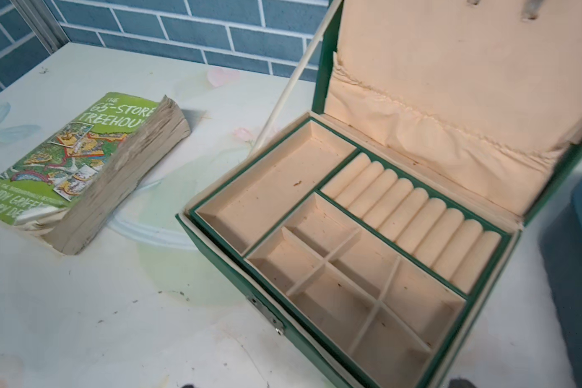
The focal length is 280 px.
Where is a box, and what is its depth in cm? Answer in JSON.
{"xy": [362, 225], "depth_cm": 23.7}
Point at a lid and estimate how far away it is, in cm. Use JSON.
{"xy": [477, 87], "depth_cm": 22.7}
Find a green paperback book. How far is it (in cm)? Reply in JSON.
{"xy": [46, 180], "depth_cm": 30.2}
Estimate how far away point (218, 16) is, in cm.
43.3
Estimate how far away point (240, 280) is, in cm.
22.1
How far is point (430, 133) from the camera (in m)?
0.26
